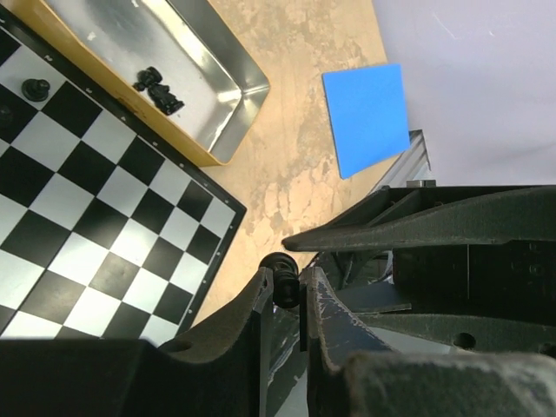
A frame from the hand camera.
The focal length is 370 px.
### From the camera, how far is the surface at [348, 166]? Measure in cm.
59.3

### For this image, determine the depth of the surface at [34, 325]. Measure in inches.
11.1

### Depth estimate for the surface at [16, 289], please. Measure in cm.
27.3

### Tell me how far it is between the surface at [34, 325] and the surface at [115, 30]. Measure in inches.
9.6

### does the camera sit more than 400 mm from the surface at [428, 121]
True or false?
True.

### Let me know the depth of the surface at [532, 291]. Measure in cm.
15.3

